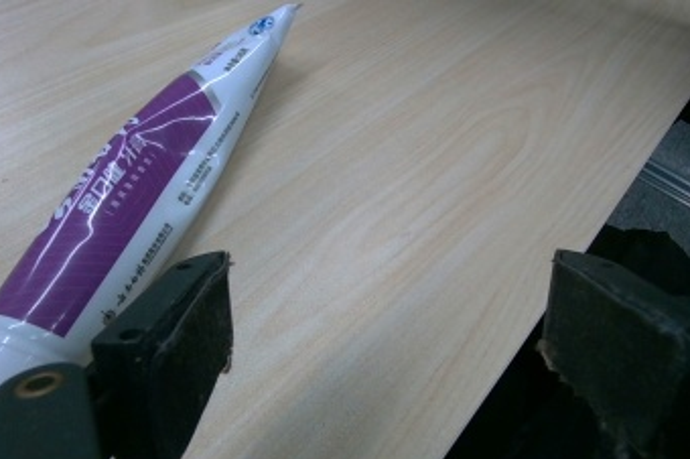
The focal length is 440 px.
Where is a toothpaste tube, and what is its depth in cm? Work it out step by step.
Pixel: (100, 250)
Endpoints: (80, 180), (173, 248)
Size in the image = √((173 − 80)² + (248 − 180)²) = 115 px
Actual size ≈ 3.5 cm
Distance = focal length × actual size / size in the image = 440 × 3.5 / 115 = 13.4 cm
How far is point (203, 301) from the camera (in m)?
0.082
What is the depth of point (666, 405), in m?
0.065
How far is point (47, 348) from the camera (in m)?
0.116
